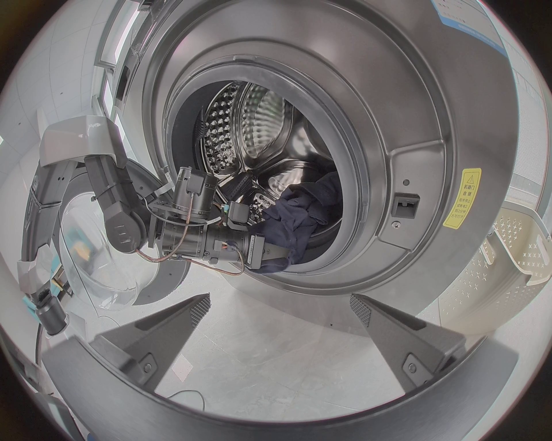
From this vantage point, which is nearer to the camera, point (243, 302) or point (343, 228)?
point (343, 228)

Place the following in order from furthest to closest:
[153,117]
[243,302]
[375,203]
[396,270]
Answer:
[243,302] → [153,117] → [396,270] → [375,203]

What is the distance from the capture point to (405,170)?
87 mm

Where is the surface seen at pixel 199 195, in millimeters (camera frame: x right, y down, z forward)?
(-95, -31, 169)

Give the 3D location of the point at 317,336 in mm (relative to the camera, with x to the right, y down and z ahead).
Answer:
(130, 368, 391)

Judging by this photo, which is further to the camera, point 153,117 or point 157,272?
point 157,272

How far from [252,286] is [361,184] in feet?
1.433

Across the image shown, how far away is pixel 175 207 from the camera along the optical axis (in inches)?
6.47

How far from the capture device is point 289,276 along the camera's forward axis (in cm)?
28.5

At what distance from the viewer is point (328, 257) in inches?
7.44

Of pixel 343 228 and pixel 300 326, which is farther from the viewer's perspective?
pixel 300 326

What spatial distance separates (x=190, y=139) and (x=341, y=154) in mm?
247

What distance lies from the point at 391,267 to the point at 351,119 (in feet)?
0.535

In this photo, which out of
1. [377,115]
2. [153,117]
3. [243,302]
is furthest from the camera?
[243,302]

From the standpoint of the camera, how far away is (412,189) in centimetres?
9.1

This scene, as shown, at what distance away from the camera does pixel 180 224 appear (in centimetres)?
16.3

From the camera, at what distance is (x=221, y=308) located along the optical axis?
558mm

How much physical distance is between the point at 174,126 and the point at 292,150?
31.6cm

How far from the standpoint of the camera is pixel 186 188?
16.2cm

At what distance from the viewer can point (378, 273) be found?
16.2 centimetres

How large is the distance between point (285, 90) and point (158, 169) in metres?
0.310

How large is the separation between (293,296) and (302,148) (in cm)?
38.9

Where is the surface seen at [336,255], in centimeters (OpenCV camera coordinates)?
(7.6, 4.4, 17.8)
